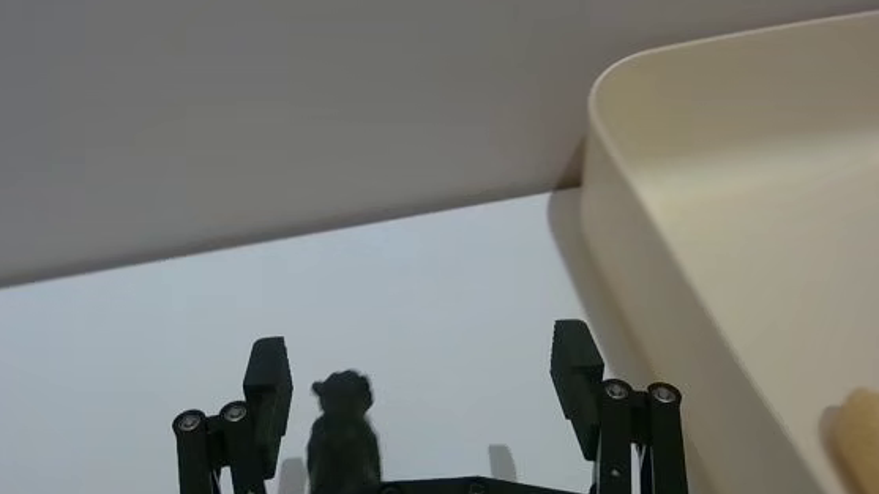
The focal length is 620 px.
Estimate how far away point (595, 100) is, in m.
0.267
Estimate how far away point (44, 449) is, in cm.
24.6
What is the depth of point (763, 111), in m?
0.321
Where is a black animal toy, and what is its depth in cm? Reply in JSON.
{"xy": [340, 428], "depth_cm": 20.3}
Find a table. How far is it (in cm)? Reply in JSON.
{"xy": [71, 376], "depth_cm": 27.1}
